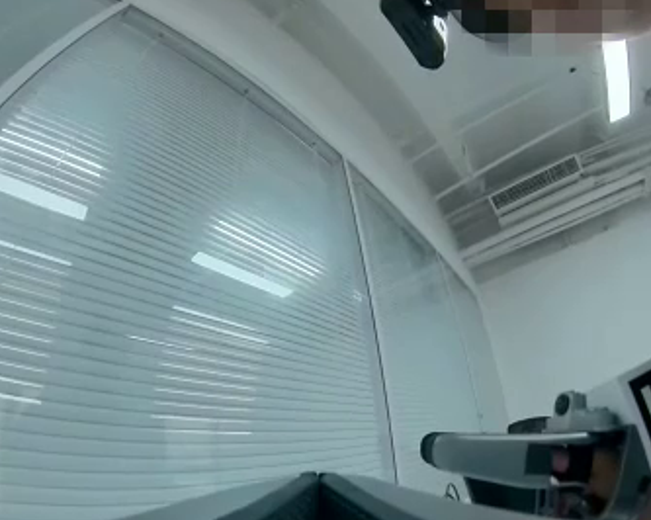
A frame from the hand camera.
Input: Which is more close to camera, point 470,184 or point 352,94?
Output: point 352,94
Input: the depth at point 423,229? No need to be exact.
Output: 2.1 metres
Input: Depth estimate for point 214,245, please. No need to be exact.
Output: 0.6 metres
Input: What's the depth of point 118,139 in this frame? No need to be exact.
Output: 0.5 metres
Input: quick check: point 442,204 or point 413,325 closer to cam?
Output: point 413,325
